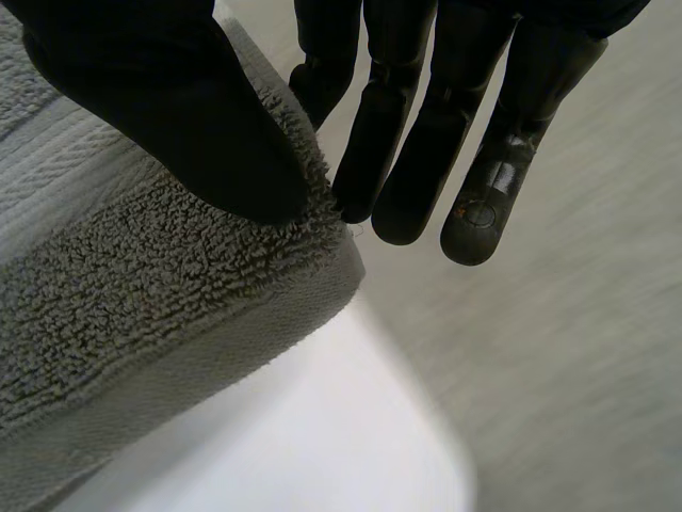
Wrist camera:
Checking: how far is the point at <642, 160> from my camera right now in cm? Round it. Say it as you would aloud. forty-seven centimetres
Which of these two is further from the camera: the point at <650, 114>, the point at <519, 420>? the point at <519, 420>
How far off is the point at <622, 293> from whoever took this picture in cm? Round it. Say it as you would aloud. fifty centimetres
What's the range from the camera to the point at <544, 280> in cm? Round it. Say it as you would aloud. fifty-three centimetres
